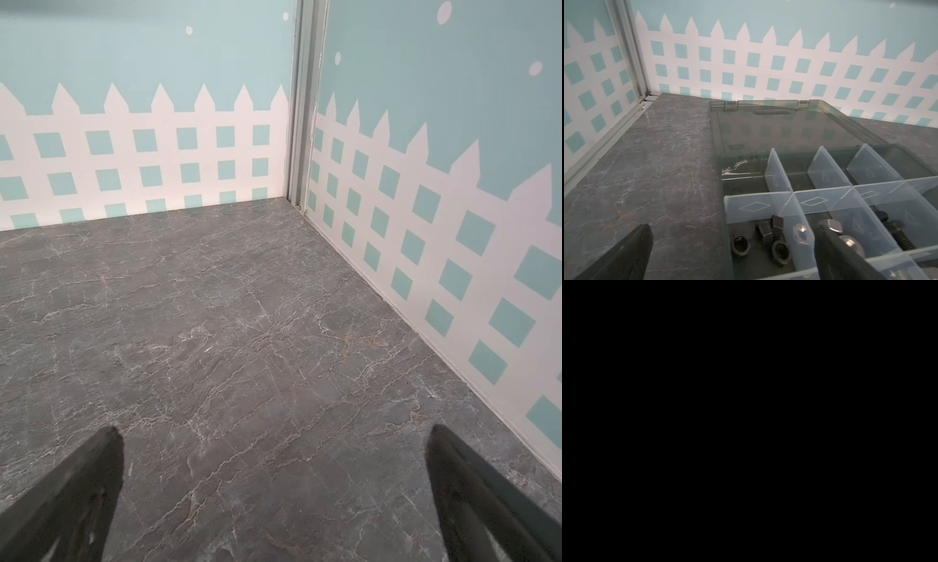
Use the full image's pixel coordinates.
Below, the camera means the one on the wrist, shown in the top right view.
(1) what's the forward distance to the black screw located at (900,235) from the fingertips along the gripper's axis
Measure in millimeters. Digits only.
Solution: 60
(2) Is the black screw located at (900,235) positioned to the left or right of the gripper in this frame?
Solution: right
